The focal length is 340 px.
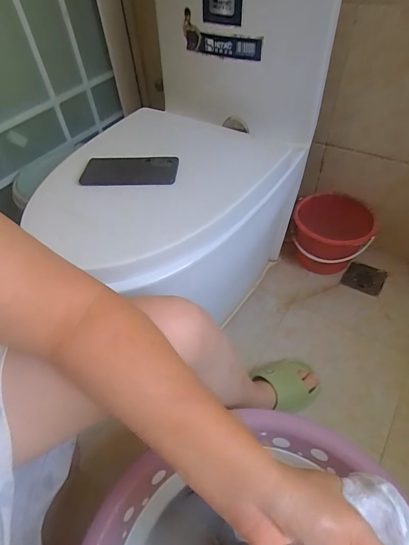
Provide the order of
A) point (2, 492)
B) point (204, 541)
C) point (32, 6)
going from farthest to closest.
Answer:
point (32, 6) → point (204, 541) → point (2, 492)

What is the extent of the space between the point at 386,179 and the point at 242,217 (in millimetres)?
553

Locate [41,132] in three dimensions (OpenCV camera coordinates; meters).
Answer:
(-0.450, -0.386, 0.923)

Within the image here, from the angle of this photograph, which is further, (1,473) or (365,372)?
(365,372)

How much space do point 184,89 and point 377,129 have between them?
0.503 metres

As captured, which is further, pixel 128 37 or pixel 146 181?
pixel 128 37

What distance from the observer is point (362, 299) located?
36.32 inches

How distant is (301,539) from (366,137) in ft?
2.818

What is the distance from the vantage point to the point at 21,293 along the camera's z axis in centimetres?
23.5

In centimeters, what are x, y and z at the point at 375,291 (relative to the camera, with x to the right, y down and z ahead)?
(48.4, 5.5, 95.0)

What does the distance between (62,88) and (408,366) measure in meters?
1.127

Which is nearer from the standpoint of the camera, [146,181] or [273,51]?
[146,181]

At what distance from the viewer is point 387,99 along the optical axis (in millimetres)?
756

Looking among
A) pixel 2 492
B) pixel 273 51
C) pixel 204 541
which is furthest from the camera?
pixel 273 51

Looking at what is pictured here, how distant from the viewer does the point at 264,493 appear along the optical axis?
0.735 feet

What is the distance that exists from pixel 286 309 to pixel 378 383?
10.94 inches

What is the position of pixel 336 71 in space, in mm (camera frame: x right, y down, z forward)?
(306, -465, 777)

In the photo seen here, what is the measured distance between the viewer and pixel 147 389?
0.844 feet

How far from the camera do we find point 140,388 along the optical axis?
25.7cm

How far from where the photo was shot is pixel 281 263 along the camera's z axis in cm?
103.5

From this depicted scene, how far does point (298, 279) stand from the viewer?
988 mm

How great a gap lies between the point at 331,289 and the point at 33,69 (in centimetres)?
95.4

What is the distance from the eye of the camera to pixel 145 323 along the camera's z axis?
29.5cm
